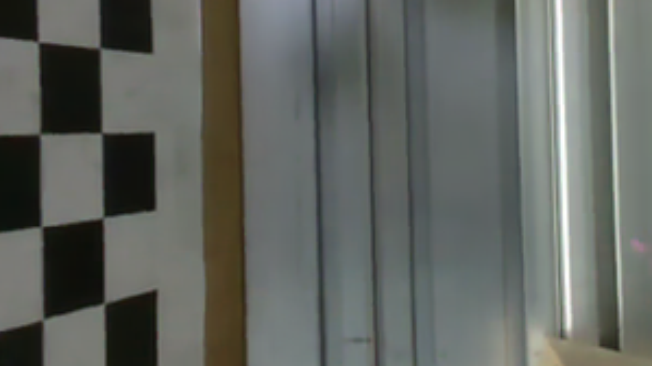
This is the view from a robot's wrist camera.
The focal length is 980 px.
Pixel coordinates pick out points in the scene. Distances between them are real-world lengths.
How far is the point at (596, 31) away from the point at (441, 336)? No need to be exact.
around 14 cm
Could you estimate how far the point at (16, 323) is from the camera? No need to be exact.
around 33 cm
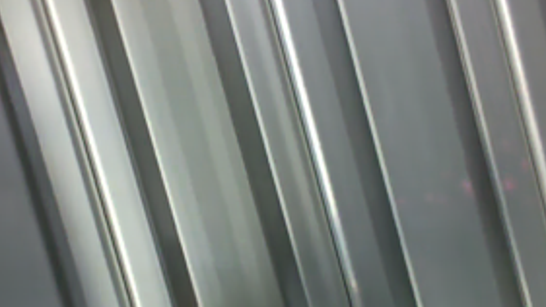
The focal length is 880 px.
How far is the point at (269, 45) away from the point at (482, 14)? No need to be exact.
around 8 cm
Could you estimate how far the point at (482, 14) is from the camera? No need to be exact.
around 33 cm
